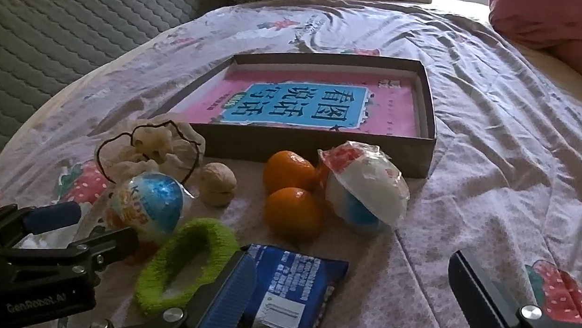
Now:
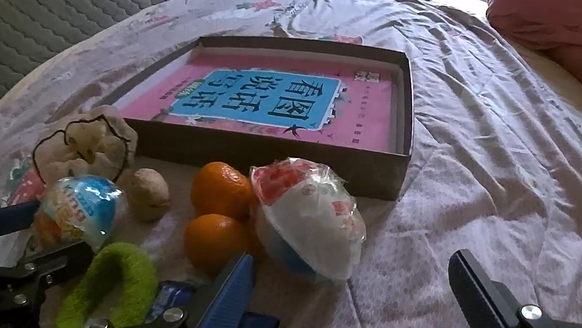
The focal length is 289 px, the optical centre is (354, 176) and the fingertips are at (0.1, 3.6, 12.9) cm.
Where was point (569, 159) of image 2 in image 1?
[568, 141]
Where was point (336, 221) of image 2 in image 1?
[390, 182]
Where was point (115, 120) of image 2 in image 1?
[181, 125]
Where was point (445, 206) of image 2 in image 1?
[466, 178]
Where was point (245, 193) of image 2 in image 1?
[311, 172]
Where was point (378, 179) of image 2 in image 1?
[411, 160]
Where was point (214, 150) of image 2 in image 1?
[270, 148]
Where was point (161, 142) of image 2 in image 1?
[224, 142]
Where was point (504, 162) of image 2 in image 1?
[512, 145]
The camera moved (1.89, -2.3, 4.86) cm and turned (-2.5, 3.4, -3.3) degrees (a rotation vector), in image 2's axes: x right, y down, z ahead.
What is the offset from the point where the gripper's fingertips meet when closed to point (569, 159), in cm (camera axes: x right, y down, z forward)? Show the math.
Same point in image 1: (568, 141)
Lens distortion: too large to triangulate
Estimated depth ≈ 24.5 cm
Right of the camera ≈ 22.9 cm
Down from the camera ≈ -1.8 cm
Offset = (right, down, depth) - fingertips = (22.9, -1.8, 24.5) - (0.1, 3.6, 12.9) = (22.8, -5.4, 11.6) cm
Would the fingertips close on that exact spot? no
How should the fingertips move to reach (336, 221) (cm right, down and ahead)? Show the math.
Same point in image 1: (390, 182)
Lens distortion: small
Corrected for the turn = (390, 182) rotated by (2.5, -3.4, 3.3) degrees = (373, 171)
Disparity in y = 171 - 221 = -50 px
Pixels from centre = 171 - 176 = -5 px
Depth = (focal length * move down - pixels from centre * move ahead) / disparity = (289 * (-2.3) - (-5) * 4.86) / (-50) = (-664.7 - (-24.3)) / (-50) = -640.4 / (-50) = 12.8 cm
Right of the camera = (x - centre x) * depth / focal length = (336 - 354) * 12.8 / 289 = -0.8 cm
Down from the camera = (y - centre y) * depth / focal length = (221 - 176) * 12.8 / 289 = 2.0 cm
Offset = (right, down, depth) - fingertips = (-0.8, 2.0, 12.8) - (0.1, 3.6, 12.9) = (-0.9, -1.6, -0.1) cm
Would the fingertips close on that exact spot? maybe
